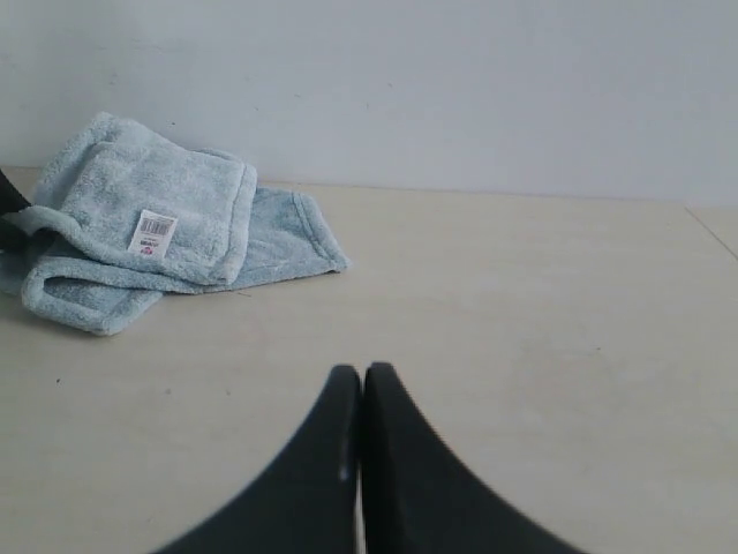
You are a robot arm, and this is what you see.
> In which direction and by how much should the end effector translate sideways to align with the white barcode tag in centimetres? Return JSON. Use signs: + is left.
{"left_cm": 17.4}
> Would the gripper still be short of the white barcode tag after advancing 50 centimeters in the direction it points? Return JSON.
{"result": false}
